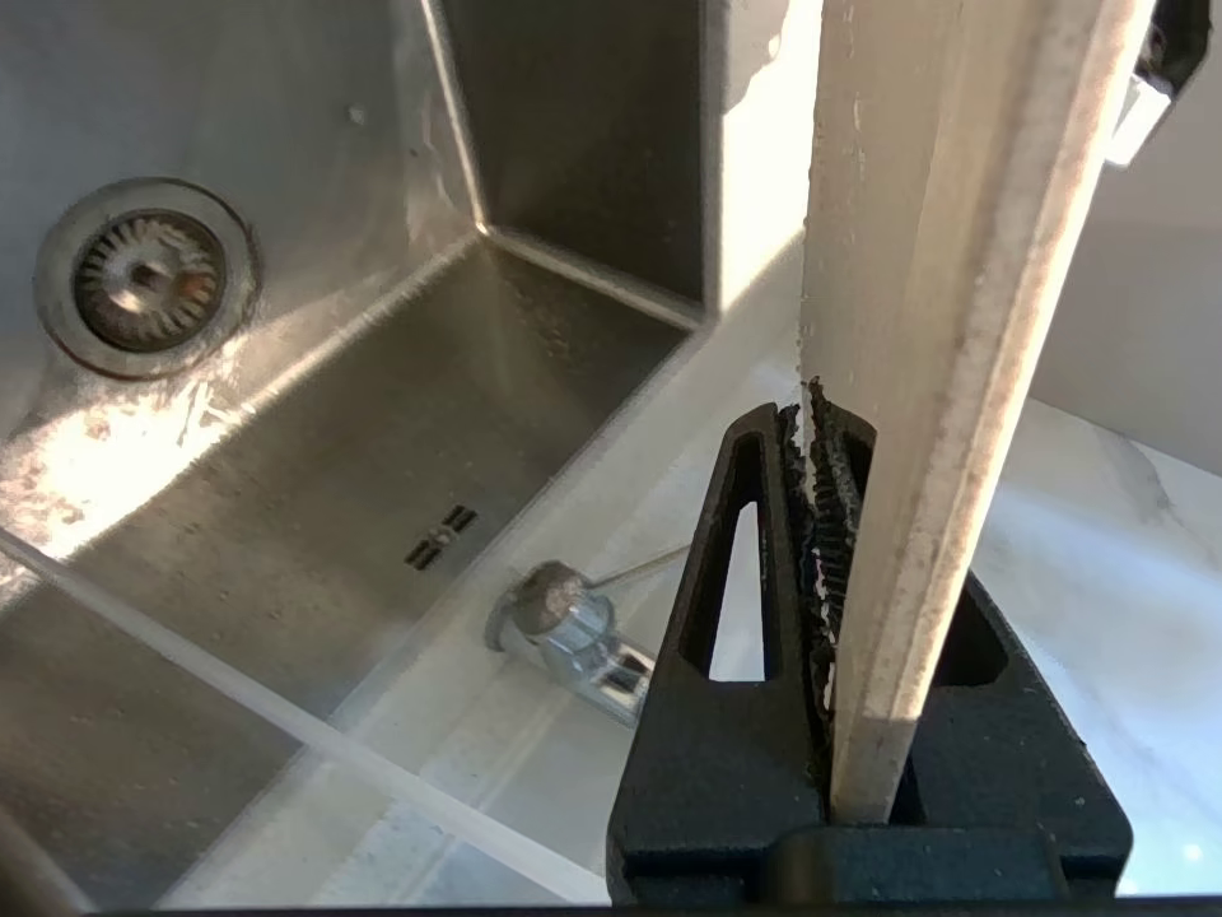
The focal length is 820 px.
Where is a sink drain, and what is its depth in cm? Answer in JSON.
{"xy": [144, 278], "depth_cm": 45.3}
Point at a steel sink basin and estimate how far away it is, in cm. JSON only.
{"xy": [274, 488], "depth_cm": 51.0}
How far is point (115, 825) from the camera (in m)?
0.396
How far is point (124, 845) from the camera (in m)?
0.391
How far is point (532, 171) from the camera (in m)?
0.593
